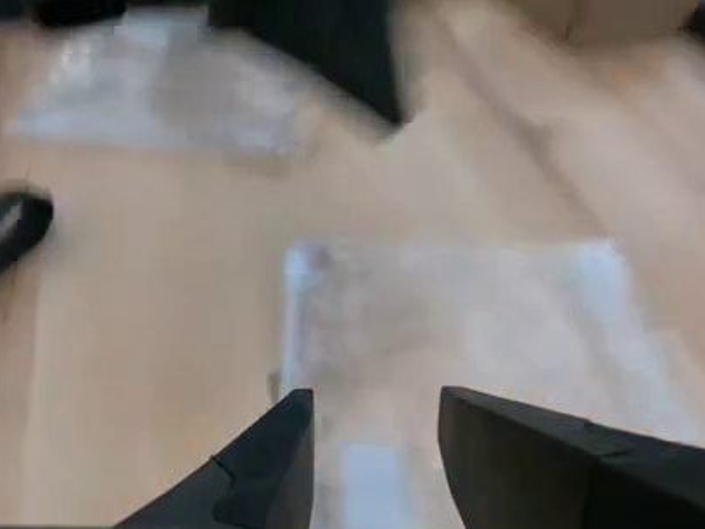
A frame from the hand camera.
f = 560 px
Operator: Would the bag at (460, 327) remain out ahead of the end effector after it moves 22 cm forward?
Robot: Nope.
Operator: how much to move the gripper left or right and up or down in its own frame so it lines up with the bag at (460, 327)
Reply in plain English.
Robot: The sideways and vertical offset from the gripper's axis to the bag at (460, 327) is 47 mm right and 34 mm down.
